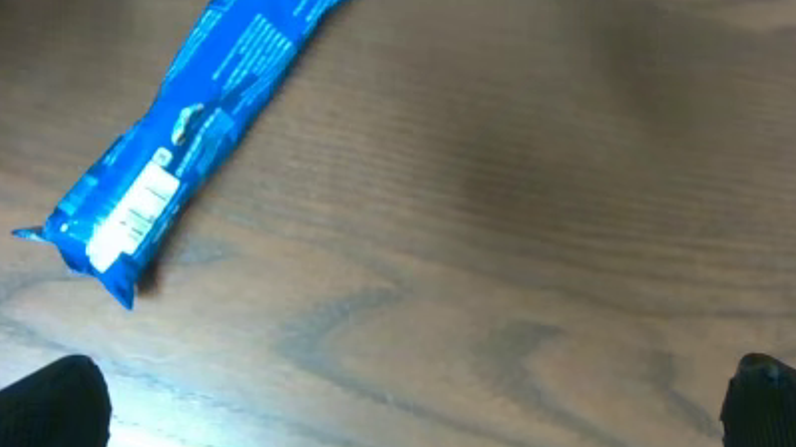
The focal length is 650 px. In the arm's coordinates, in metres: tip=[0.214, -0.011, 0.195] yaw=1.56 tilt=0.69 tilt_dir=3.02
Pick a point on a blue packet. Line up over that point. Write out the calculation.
Blue packet: at (274, 0)
Going straight down, the gripper lands at: (364, 363)
Offset right in the image ≈ -0.045 m
Offset up in the image ≈ 0.155 m
Image right, in the arm's axes = (cos(yaw), sin(yaw)) = (cos(1.56), sin(1.56)) = (0.011, 1.000)
Image up, in the arm's axes = (-sin(yaw), cos(yaw)) = (-1.000, 0.011)
Move = offset right × image right + offset up × image up = -0.045 × (0.011, 1.000) + 0.155 × (-1.000, 0.011) = (-0.155, -0.043) m
Goal = tip + move = (0.214, -0.011) + (-0.155, -0.043) = (0.059, -0.054) m
Length of the move = √((-0.155)² + (-0.043)²) = 0.161 m
Lined up already (within 0.02 m)? 0.161 ≥ 0.02, so no
